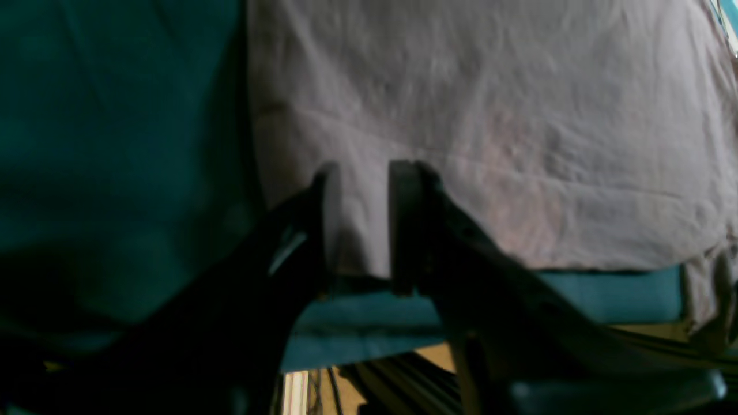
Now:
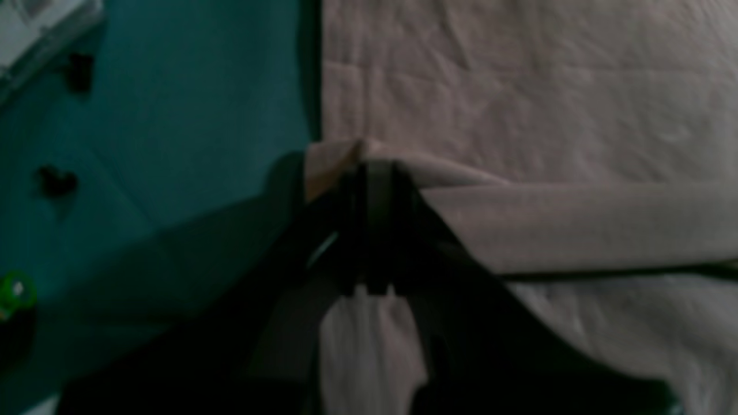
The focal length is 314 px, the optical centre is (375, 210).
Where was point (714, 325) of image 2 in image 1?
[469, 55]
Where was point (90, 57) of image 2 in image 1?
out of view
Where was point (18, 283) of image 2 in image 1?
out of view
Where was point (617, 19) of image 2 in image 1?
out of view
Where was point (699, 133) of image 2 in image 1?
out of view
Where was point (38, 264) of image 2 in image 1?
out of view
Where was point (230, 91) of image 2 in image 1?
out of view
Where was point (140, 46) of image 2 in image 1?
out of view
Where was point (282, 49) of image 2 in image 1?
out of view
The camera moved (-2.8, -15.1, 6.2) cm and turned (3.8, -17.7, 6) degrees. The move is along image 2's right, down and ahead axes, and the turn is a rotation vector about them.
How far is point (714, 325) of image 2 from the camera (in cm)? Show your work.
Same point in image 1: (469, 55)
Lens distortion: too large to triangulate
Depth by eye ~ 13.0 cm
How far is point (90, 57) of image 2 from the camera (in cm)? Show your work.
Same point in image 1: out of view, so can't triangulate
Depth by eye ~ 13.1 cm
